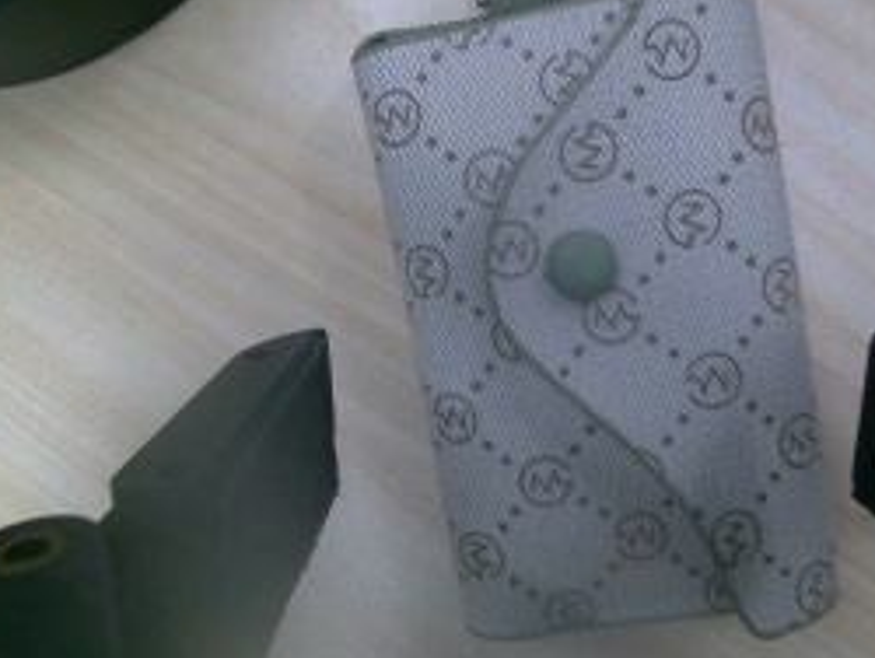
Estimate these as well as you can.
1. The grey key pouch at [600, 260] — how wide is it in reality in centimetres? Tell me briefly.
The grey key pouch at [600, 260] is approximately 6.0 centimeters in width.
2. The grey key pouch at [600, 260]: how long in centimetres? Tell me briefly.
The real-world length of the grey key pouch at [600, 260] comes to approximately 10.0 centimeters.
